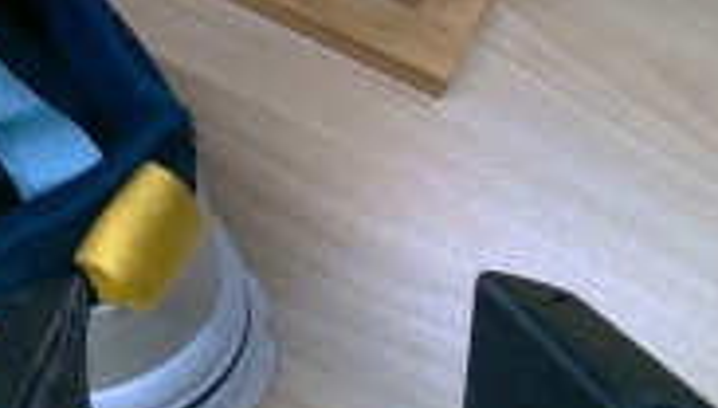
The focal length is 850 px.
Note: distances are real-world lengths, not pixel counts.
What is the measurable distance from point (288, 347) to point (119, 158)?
0.11 meters

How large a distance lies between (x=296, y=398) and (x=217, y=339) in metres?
0.05

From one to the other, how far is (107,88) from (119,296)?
0.07 m

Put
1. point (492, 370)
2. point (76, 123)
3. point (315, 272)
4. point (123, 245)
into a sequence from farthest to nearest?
point (315, 272), point (76, 123), point (123, 245), point (492, 370)

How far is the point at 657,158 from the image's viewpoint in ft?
0.95

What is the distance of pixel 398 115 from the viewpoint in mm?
284

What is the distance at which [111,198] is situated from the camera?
0.483 feet

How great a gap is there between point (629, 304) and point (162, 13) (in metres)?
0.17

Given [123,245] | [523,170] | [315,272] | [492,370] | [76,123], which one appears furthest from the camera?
[523,170]

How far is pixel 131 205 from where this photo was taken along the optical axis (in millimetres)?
135

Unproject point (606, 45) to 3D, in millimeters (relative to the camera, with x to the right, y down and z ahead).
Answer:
(80, -52, 307)

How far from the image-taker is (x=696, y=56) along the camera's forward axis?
12.20 inches

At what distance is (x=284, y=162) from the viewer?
270 mm

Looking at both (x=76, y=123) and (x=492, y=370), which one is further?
(x=76, y=123)

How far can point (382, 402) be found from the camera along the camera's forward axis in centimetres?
24.3

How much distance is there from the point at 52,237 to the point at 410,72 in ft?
0.54

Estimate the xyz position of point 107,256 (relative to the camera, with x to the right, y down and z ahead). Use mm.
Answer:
(-40, 8, 132)

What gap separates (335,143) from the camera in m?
0.28

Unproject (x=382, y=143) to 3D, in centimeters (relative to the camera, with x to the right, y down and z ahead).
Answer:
(0.6, -1.9, 27.9)

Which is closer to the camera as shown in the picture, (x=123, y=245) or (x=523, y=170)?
(x=123, y=245)

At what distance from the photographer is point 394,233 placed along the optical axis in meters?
0.27

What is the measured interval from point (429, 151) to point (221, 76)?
71 mm
